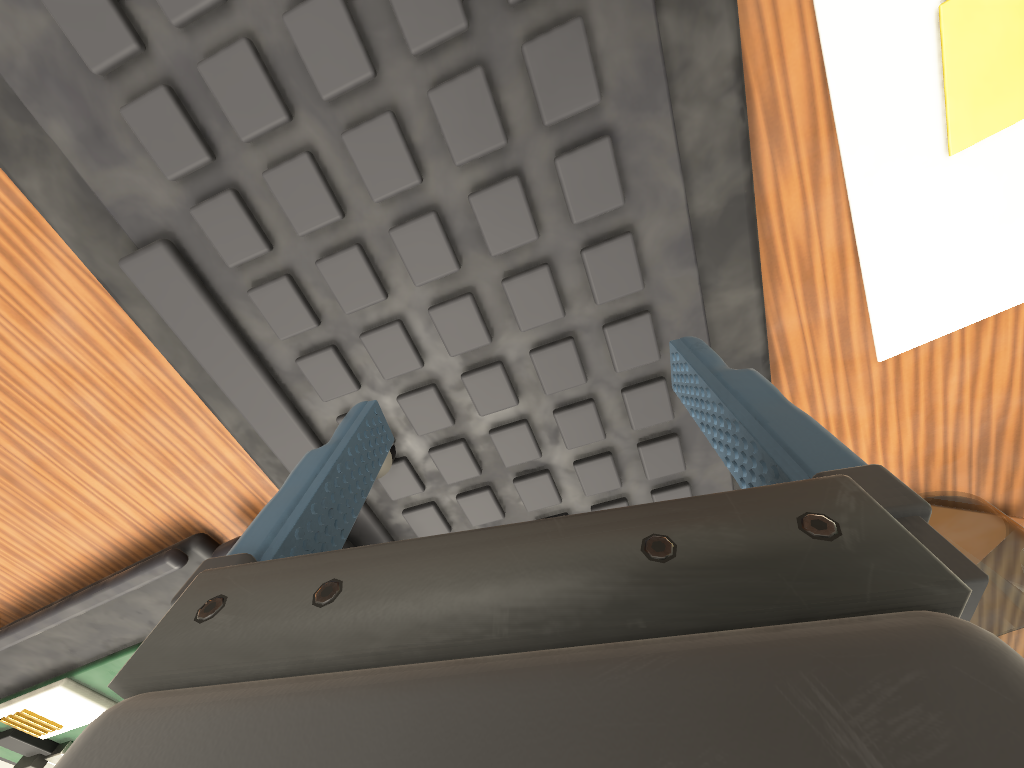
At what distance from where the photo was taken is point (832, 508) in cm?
5.5

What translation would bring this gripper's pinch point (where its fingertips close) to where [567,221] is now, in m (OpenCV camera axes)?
(0.034, -0.115, 0.120)

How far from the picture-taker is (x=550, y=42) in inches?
8.73

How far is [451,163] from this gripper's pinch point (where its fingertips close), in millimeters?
185

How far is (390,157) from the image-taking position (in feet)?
0.818

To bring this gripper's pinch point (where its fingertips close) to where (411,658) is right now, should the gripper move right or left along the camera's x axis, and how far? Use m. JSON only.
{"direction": "left", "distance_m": 0.017}

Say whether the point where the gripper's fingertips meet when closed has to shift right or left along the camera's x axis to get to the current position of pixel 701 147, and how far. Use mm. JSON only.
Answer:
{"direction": "right", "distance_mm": 118}

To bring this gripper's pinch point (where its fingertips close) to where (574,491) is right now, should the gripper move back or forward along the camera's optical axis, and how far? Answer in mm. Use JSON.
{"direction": "forward", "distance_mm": 236}

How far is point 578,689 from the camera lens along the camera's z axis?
0.042 m

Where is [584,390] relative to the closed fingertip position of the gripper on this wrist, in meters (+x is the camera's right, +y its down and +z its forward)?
(0.057, 0.002, 0.182)

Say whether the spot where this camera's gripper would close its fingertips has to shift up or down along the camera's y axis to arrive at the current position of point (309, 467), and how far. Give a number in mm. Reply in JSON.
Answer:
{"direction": "down", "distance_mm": 22}

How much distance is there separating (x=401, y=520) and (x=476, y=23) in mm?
403

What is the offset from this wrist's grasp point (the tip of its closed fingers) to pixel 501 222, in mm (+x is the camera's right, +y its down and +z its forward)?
(-11, -112, 114)

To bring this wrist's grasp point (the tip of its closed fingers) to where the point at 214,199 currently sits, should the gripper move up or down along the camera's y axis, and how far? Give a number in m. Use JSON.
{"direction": "up", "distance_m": 0.125}

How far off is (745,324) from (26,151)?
518 mm

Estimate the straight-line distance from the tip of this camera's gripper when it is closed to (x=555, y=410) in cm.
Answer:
19.1

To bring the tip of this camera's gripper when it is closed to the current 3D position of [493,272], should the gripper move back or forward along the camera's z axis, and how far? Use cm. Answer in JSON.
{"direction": "forward", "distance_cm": 13.7}

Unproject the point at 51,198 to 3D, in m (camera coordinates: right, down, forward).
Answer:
(-0.320, -0.129, 0.277)

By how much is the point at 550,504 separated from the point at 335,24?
38.1 cm

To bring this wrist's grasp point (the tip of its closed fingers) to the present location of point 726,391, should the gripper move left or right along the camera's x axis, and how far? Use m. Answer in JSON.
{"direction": "right", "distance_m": 0.053}
